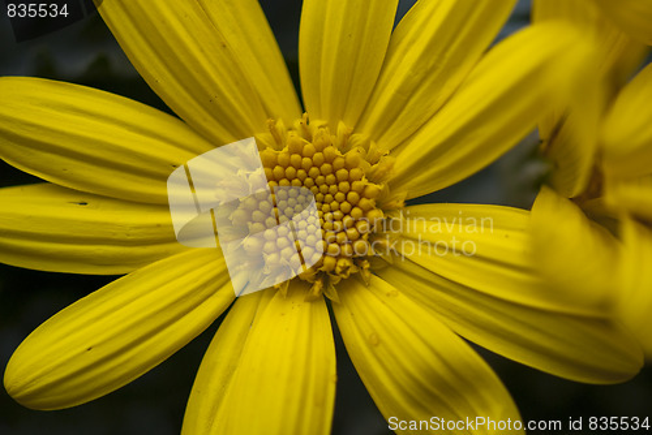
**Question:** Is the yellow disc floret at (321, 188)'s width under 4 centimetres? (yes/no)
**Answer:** Yes.

